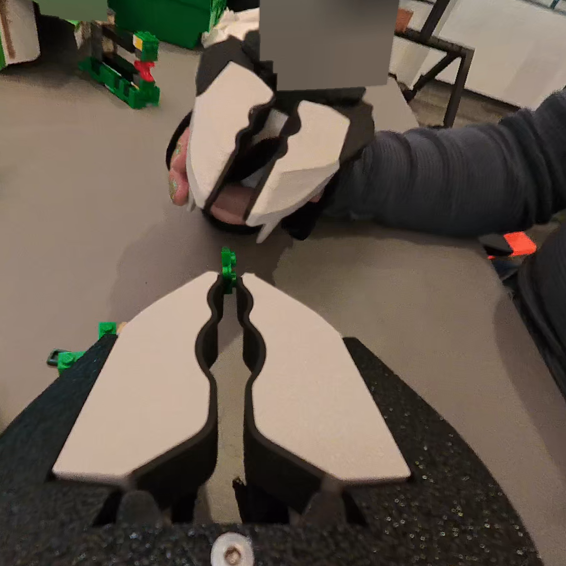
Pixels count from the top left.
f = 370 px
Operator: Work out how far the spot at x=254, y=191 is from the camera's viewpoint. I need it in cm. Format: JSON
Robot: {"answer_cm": 13.9}
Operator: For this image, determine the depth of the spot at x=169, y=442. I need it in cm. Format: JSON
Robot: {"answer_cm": 6.5}
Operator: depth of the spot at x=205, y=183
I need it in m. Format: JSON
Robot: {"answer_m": 0.136}
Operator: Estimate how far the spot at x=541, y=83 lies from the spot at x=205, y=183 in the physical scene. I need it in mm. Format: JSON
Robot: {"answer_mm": 4811}
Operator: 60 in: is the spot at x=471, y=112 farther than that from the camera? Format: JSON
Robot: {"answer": true}
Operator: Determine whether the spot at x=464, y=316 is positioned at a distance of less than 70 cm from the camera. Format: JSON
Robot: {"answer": true}
